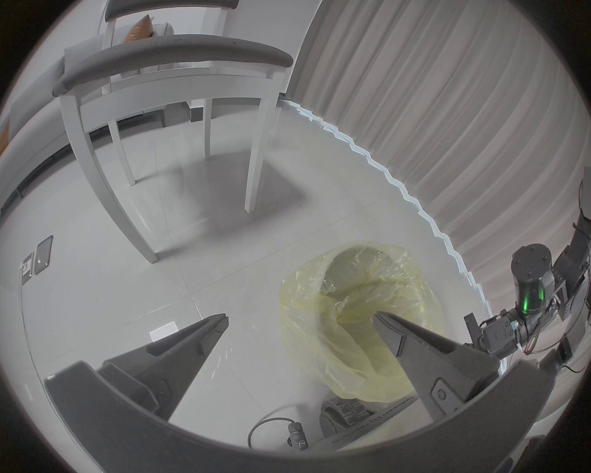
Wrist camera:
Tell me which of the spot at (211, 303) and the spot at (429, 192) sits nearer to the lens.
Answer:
spot at (211, 303)
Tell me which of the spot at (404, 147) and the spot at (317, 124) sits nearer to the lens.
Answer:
spot at (404, 147)
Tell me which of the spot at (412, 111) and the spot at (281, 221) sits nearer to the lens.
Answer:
spot at (281, 221)
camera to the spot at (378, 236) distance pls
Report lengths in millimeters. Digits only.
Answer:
684
